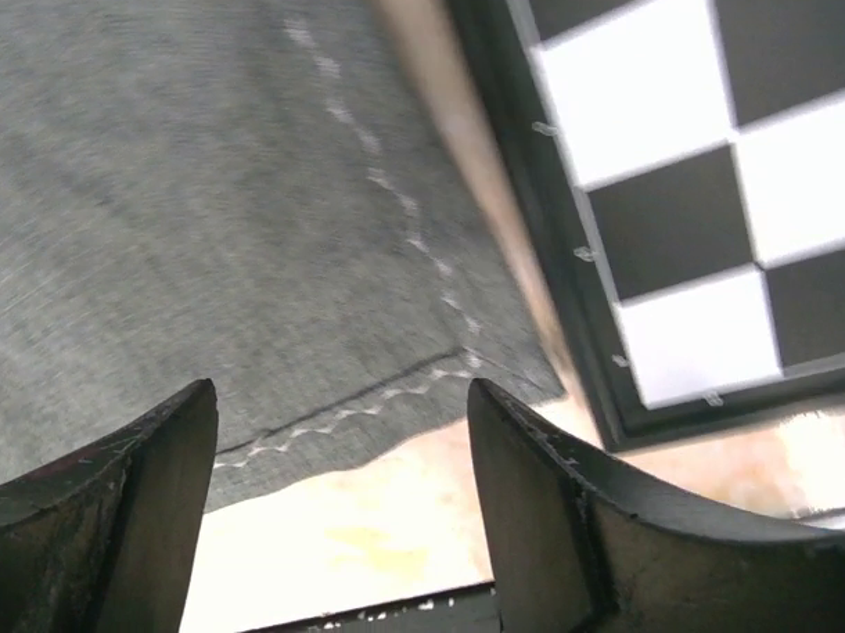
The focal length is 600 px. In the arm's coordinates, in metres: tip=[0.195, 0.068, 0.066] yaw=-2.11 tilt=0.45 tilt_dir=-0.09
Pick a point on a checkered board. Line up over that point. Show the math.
Checkered board: pixel (743, 82)
Where the gripper would land: (380, 292)
Gap right in the image: about 0.084 m
Gap up in the image: about 0.070 m
Image right, in the arm's axes = (cos(yaw), sin(yaw)) = (cos(-2.11), sin(-2.11)) = (-0.513, -0.858)
Image up, in the arm's axes = (-sin(yaw), cos(yaw)) = (0.858, -0.513)
Move = gap right * image right + gap up * image up = 0.084 * (-0.513, -0.858) + 0.070 * (0.858, -0.513) = (0.017, -0.108) m
Target = tip + move = (0.195, 0.068) + (0.017, -0.108) = (0.212, -0.040) m
Distance to move = sqrt(0.017^2 + (-0.108)^2) = 0.109 m
Lined up to begin with (within 0.02 m)? 0.109 >= 0.02, so no
